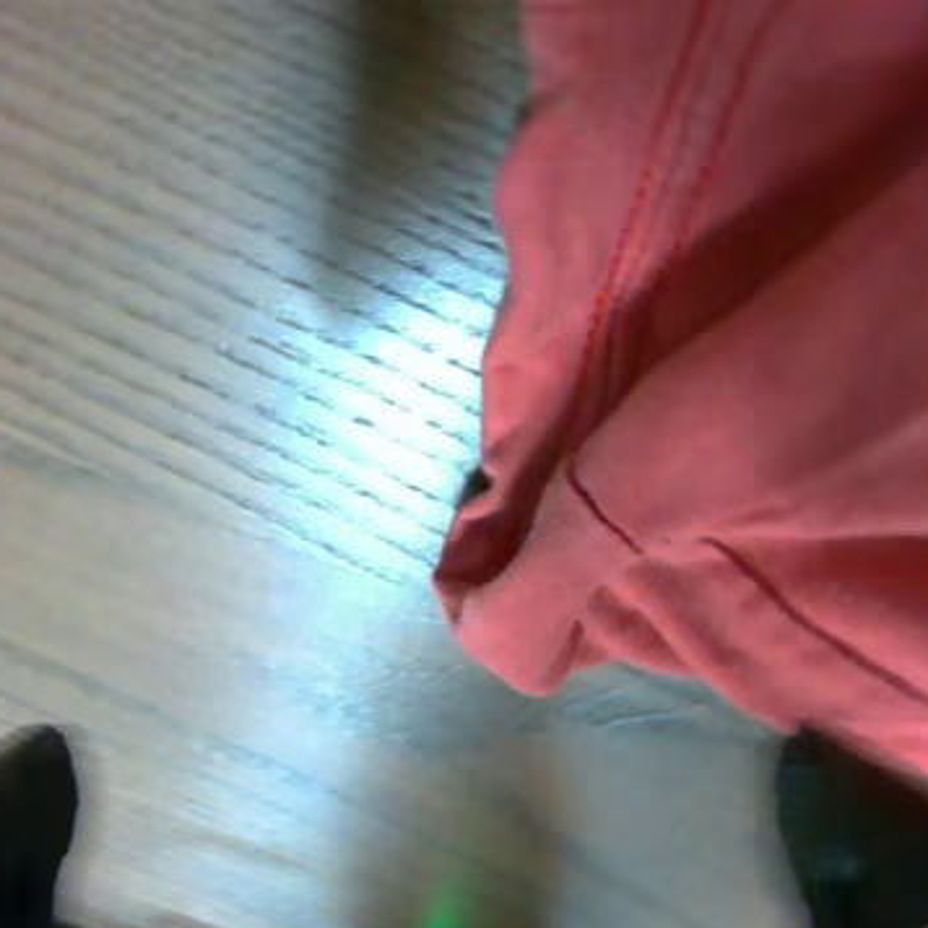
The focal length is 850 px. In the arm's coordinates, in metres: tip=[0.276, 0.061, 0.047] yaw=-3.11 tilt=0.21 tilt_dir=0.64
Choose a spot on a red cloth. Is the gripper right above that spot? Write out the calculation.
Red cloth: at (869, 502)
Going straight down, the gripper lands at: (482, 485)
Error right in the picture ≈ 0.054 m
Error up in the picture ≈ 0.016 m (as if seen from straight overhead; perspective puts the point's pixel below the landing spot)
Picture right, in the arm's axes = (cos(yaw), sin(yaw)) = (cos(-3.11), sin(-3.11)) = (-1.000, -0.032)
Picture up, in the arm's axes = (-sin(yaw), cos(yaw)) = (0.032, -1.000)
Move = error right * picture right + error up * picture up = 0.054 * (-1.000, -0.032) + 0.016 * (0.032, -1.000) = (-0.053, -0.018) m
New position = tip + move = (0.276, 0.061) + (-0.053, -0.018) = (0.223, 0.043) m
Length of the move = sqrt((-0.053)^2 + (-0.018)^2) = 0.056 m
Lined up (within 0.02 m)? 0.056 >= 0.02, so no
